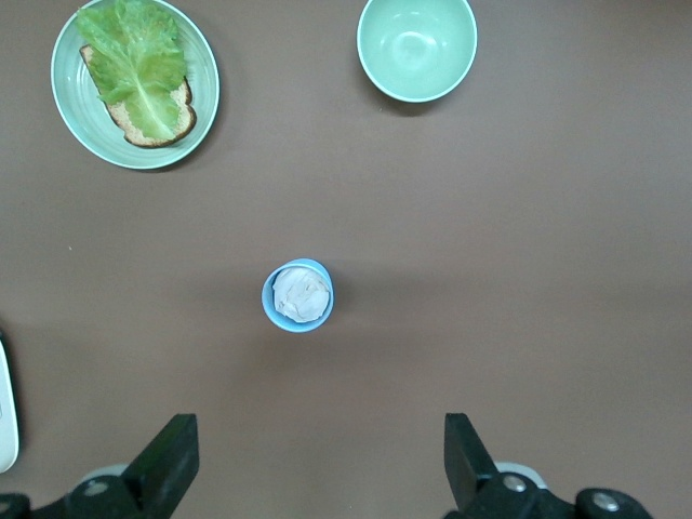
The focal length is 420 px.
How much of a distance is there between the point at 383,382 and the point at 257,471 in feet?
0.765

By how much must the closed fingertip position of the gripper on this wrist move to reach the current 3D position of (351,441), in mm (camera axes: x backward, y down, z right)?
(-445, 197, 14)

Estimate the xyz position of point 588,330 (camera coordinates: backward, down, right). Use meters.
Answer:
(-0.581, 0.092, 0.334)

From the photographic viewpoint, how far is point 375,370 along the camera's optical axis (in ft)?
1.935

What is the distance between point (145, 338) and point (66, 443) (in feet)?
0.684

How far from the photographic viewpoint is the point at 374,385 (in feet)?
1.948

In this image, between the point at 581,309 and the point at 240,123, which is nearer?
the point at 240,123

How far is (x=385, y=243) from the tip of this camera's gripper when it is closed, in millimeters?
408

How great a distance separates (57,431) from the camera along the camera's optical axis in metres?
0.606

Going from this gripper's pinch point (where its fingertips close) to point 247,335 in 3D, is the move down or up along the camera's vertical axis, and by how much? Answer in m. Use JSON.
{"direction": "down", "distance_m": 0.037}

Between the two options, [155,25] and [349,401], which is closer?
[155,25]

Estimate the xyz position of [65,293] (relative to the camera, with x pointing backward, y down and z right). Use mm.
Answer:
(-569, 40, -389)

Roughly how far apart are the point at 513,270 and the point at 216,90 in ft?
1.458

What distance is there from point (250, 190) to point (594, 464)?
635mm

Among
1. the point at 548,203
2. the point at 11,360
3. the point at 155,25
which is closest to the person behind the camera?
the point at 155,25

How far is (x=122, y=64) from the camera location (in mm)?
491

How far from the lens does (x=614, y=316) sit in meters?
0.577

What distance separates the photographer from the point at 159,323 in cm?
57.7

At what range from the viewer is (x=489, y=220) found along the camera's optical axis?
55.3 cm

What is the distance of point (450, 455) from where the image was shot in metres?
0.142

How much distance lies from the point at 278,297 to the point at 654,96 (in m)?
0.533

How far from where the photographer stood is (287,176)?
21.36 inches

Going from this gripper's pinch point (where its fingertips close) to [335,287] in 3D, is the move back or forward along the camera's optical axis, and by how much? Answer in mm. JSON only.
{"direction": "forward", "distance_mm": 404}

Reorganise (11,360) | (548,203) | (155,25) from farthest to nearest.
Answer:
(11,360), (548,203), (155,25)

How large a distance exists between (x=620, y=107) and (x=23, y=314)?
2.758 feet

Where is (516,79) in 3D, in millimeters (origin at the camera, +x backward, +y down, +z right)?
(-522, -232, 209)
